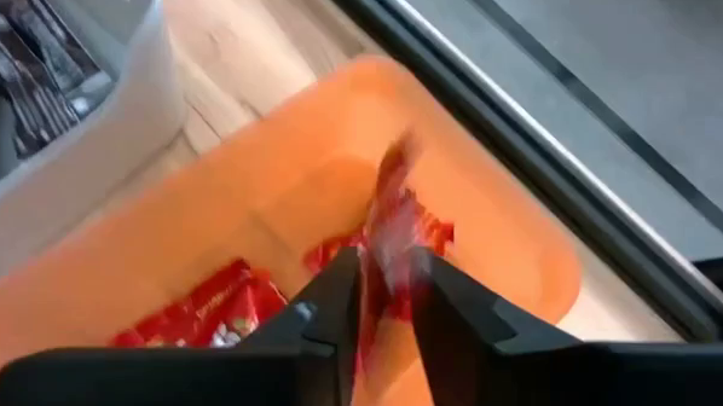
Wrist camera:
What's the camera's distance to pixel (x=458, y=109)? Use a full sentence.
Pixel (x=458, y=109) has a depth from the camera of 23.5 centimetres.
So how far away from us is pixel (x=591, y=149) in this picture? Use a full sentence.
The camera sees pixel (x=591, y=149) at a depth of 135.7 centimetres.
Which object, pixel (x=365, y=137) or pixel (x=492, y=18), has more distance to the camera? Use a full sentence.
For pixel (x=365, y=137) versus pixel (x=492, y=18), the deeper object is pixel (x=492, y=18).
